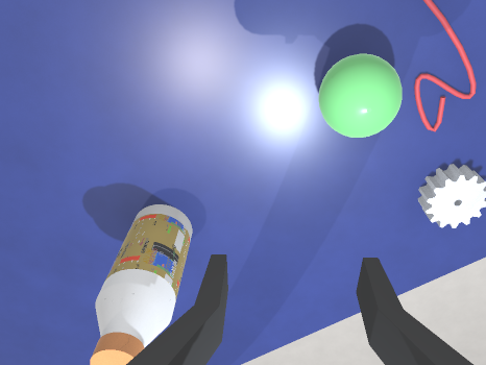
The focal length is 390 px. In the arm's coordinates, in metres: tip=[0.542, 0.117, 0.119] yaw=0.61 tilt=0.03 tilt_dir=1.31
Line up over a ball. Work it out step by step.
Ball: at (360, 95)
Spot straight below the gripper: (273, 94)
Error right in the picture ≈ 0.053 m
Error up in the picture ≈ 0.016 m
Picture right, in the arm's axes = (cos(yaw), sin(yaw)) = (cos(0.61), sin(0.61)) = (0.820, 0.573)
Picture up, in the arm's axes = (-sin(yaw), cos(yaw)) = (-0.573, 0.820)
Move = error right * picture right + error up * picture up = 0.053 * (0.820, 0.573) + 0.016 * (-0.573, 0.820) = (0.034, 0.043) m
New position = tip + move = (0.542, 0.117) + (0.034, 0.043) = (0.576, 0.160) m
Length of the move = sqrt(0.034^2 + 0.043^2) = 0.055 m
Lined up before the move (within 0.02 m)? 0.055 >= 0.02, so no
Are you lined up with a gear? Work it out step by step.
Gear: at (454, 196)
Spot straight below the gripper: (273, 94)
Error right in the picture ≈ 0.153 m
Error up in the picture ≈ -0.079 m
Picture right, in the arm's axes = (cos(yaw), sin(yaw)) = (cos(0.61), sin(0.61)) = (0.820, 0.573)
Picture up, in the arm's axes = (-sin(yaw), cos(yaw)) = (-0.573, 0.820)
Move = error right * picture right + error up * picture up = 0.153 * (0.820, 0.573) + (-0.079) * (-0.573, 0.820) = (0.171, 0.023) m
New position = tip + move = (0.542, 0.117) + (0.171, 0.023) = (0.713, 0.140) m
Length of the move = sqrt(0.171^2 + 0.023^2) = 0.173 m
Lined up (within 0.02 m)? 0.173 >= 0.02, so no
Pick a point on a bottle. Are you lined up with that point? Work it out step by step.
Bottle: at (141, 287)
Spot straight below the gripper: (273, 94)
Error right in the picture ≈ -0.091 m
Error up in the picture ≈ -0.104 m
Picture right, in the arm's axes = (cos(yaw), sin(yaw)) = (cos(0.61), sin(0.61)) = (0.820, 0.573)
Picture up, in the arm's axes = (-sin(yaw), cos(yaw)) = (-0.573, 0.820)
Move = error right * picture right + error up * picture up = -0.091 * (0.820, 0.573) + (-0.104) * (-0.573, 0.820) = (-0.015, -0.137) m
New position = tip + move = (0.542, 0.117) + (-0.015, -0.137) = (0.527, -0.020) m
Length of the move = sqrt((-0.015)^2 + (-0.137)^2) = 0.138 m
Lined up (within 0.02 m)? 0.138 >= 0.02, so no
